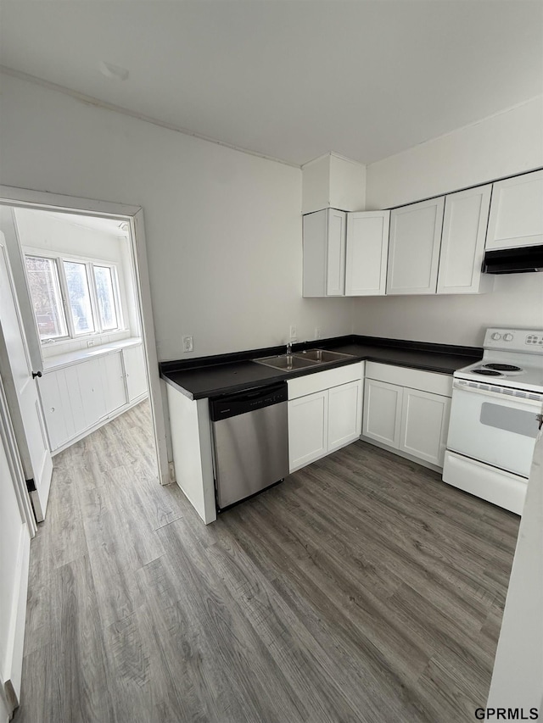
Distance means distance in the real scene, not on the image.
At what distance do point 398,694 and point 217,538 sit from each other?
1.15m

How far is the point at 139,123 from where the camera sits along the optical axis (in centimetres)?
202

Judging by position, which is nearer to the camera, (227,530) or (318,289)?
(227,530)

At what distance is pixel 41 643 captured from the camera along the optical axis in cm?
136

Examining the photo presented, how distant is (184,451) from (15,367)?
4.21 ft

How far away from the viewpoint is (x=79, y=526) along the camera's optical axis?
206 centimetres

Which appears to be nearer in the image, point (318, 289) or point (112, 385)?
point (318, 289)

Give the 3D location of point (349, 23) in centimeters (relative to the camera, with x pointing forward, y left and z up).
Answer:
(138, -36, 157)

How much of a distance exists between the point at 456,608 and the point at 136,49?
10.6ft

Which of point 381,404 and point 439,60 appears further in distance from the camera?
point 381,404

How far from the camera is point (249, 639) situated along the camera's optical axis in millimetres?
1364

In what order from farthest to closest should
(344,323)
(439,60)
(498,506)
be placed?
(344,323), (498,506), (439,60)

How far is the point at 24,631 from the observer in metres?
1.40

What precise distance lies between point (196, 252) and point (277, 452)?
170 cm

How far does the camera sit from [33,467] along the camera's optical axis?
6.83 ft

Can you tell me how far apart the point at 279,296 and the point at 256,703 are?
2.68 m

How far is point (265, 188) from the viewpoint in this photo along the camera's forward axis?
2.69 meters

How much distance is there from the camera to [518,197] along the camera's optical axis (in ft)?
6.89

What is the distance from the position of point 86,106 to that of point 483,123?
2751 mm

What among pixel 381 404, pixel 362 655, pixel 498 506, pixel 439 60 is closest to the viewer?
pixel 362 655

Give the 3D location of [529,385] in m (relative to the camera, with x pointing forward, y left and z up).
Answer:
(1.89, -1.64, -0.15)

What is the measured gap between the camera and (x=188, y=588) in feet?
5.27

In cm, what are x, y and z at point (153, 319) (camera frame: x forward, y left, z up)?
(226, 89, 32)
